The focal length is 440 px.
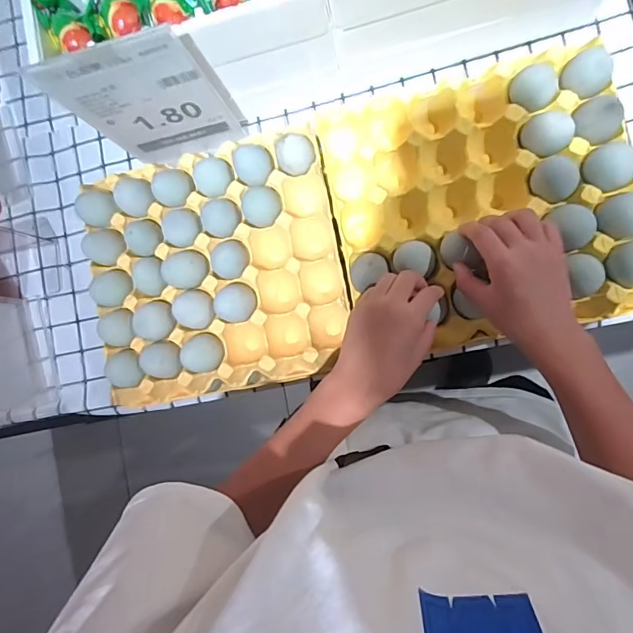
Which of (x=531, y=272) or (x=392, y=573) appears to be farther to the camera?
(x=531, y=272)

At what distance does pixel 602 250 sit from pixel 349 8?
335mm

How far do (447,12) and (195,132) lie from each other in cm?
31.1

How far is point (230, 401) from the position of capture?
4.544 feet

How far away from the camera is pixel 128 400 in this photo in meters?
0.521

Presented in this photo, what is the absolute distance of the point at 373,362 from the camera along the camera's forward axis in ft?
1.198

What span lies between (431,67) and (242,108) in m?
0.238

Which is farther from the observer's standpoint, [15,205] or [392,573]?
[15,205]

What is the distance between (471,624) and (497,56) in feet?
1.909

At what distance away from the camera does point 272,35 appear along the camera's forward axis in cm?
45.2

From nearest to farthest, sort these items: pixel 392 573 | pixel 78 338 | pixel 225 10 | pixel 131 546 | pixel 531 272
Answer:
pixel 392 573 < pixel 131 546 < pixel 531 272 < pixel 225 10 < pixel 78 338

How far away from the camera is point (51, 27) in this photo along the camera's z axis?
44.6 centimetres

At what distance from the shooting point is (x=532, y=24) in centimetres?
50.7

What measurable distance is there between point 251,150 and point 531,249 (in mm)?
305

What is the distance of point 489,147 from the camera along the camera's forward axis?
482mm

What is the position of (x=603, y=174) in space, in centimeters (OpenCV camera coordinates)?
(28.3, -14.0, 43.6)

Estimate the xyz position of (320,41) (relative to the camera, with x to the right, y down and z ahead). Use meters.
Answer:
(0.005, -0.294, 0.474)

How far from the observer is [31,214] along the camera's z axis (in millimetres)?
624

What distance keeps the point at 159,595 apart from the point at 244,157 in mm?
411

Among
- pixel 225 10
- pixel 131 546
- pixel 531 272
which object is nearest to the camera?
pixel 131 546

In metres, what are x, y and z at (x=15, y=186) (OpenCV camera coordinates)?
(-0.423, -0.183, 0.622)

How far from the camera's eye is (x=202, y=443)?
1.438m

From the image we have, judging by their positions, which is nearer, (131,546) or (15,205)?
(131,546)
